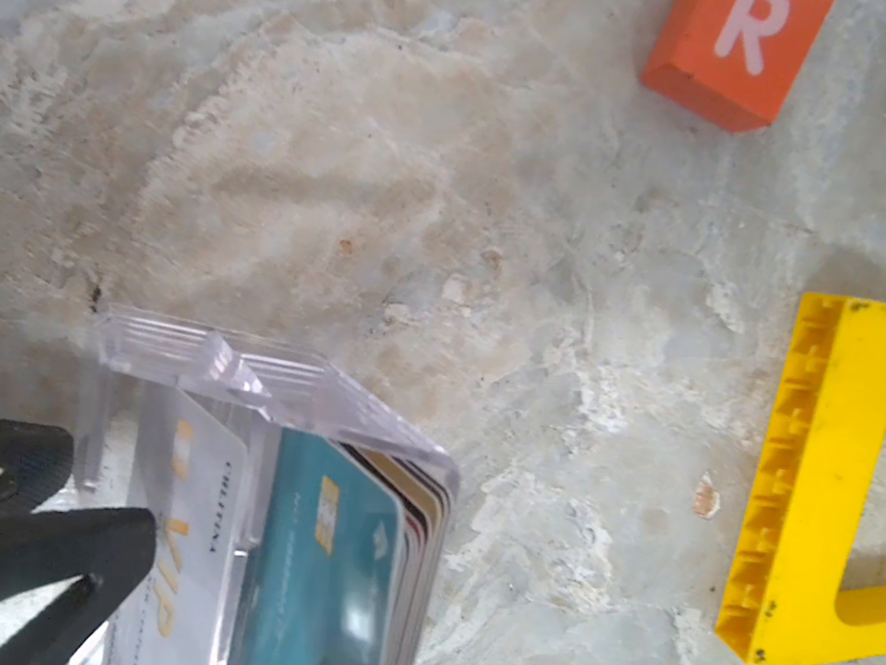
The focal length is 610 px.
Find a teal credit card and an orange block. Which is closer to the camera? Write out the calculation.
Teal credit card: pixel (323, 574), depth ≈ 9.9 cm
Orange block: pixel (750, 6), depth ≈ 14.1 cm
Comparison: 9.9 < 14.1
Answer: teal credit card
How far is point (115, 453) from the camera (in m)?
0.17
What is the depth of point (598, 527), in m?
0.18
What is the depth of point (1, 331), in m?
0.16
